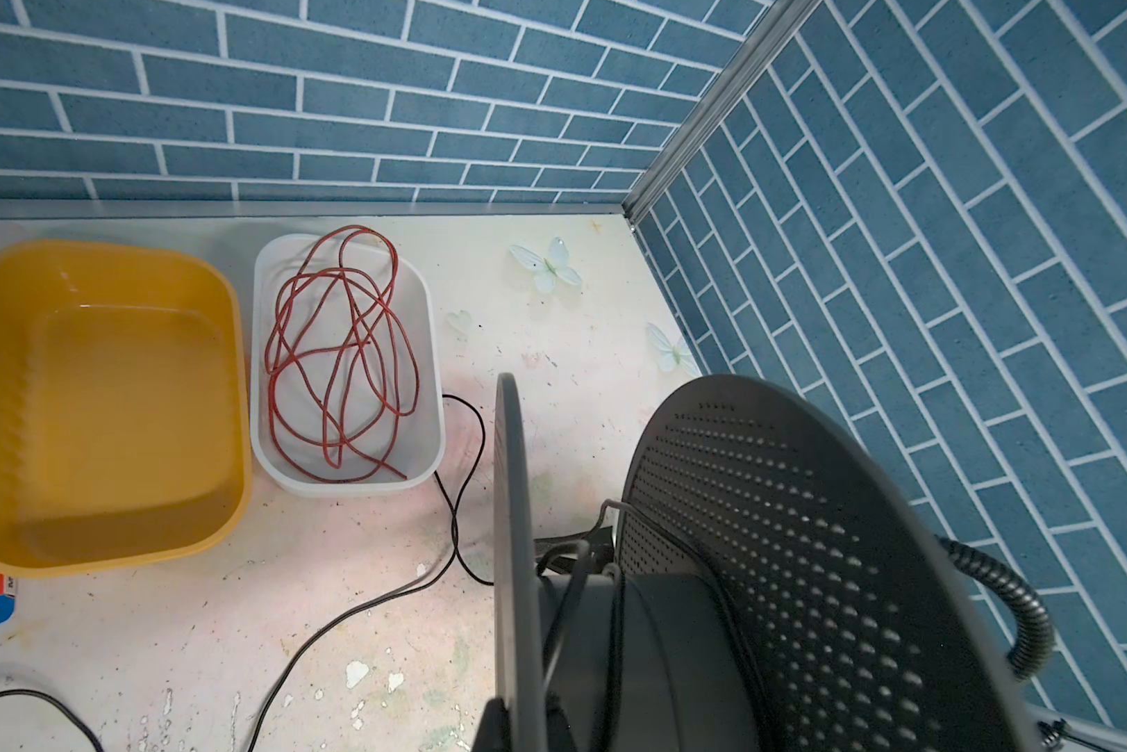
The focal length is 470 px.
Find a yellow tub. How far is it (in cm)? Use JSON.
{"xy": [99, 475], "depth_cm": 37.7}
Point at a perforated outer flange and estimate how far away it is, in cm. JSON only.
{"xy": [905, 739], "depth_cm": 7.5}
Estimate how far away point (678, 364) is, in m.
0.74
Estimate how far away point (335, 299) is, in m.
0.52
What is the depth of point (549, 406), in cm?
60.3
